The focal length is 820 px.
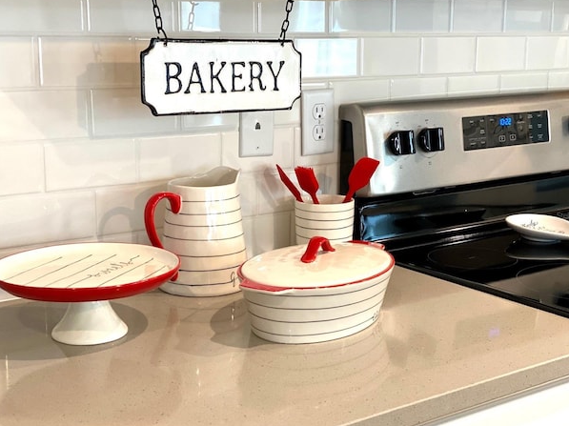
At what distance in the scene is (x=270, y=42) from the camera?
1381mm

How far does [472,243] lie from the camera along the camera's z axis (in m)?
1.69

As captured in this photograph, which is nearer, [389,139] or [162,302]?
[162,302]

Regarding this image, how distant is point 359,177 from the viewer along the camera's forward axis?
146 centimetres

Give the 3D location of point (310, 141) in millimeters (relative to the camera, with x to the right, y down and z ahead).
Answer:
(49, -137, 1570)

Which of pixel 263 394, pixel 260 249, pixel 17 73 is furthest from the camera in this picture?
pixel 260 249

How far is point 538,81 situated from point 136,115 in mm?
1038

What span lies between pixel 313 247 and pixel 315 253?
0.4 inches

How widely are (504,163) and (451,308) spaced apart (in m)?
0.61

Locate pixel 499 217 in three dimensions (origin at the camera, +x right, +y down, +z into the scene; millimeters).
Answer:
(471, 10, 1792)

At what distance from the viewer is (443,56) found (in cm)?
174

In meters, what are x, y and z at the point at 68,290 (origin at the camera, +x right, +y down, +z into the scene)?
(-0.28, 0.10, 1.04)

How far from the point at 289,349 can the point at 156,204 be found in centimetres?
36

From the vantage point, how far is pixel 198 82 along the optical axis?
1.31 metres

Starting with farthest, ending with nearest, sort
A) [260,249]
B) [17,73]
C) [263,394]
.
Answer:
[260,249] → [17,73] → [263,394]

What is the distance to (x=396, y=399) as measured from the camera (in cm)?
94

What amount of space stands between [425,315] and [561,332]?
7.6 inches

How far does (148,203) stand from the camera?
1.26 metres

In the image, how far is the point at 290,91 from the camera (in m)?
1.43

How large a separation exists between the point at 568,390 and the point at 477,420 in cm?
16

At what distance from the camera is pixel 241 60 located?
4.45 ft

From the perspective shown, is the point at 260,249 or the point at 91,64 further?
the point at 260,249
